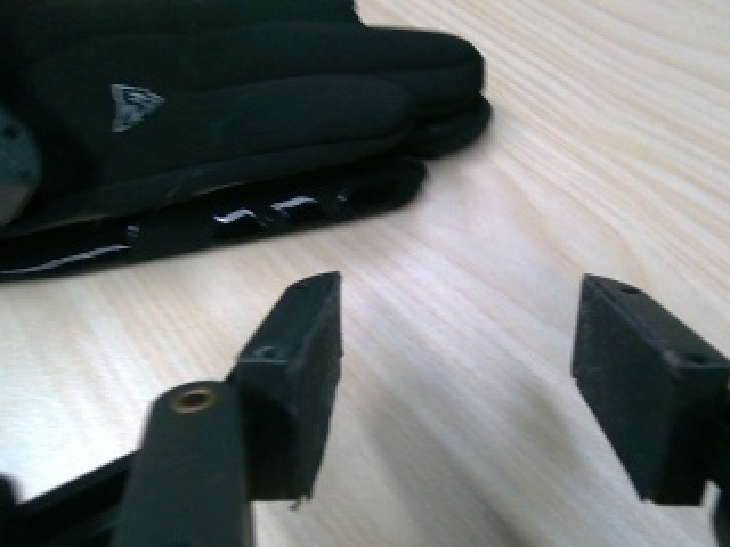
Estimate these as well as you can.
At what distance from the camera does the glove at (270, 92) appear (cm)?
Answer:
14.1 centimetres
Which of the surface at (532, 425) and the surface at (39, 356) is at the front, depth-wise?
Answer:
the surface at (532, 425)
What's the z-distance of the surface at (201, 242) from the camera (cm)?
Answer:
14.7 centimetres
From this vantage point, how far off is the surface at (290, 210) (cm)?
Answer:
14.5 centimetres
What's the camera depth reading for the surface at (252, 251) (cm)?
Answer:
14.7 centimetres
